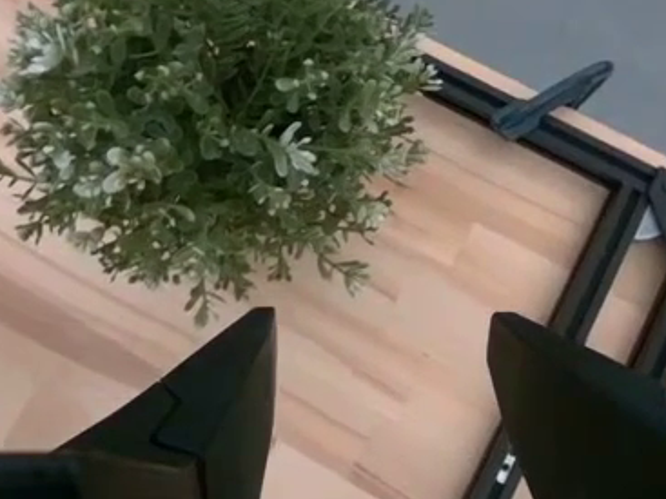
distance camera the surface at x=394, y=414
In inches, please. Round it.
15
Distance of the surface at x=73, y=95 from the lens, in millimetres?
207
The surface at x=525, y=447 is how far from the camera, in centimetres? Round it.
10
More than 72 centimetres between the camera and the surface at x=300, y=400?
no
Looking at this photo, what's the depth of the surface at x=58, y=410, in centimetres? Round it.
38
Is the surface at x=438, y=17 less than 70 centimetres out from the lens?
no
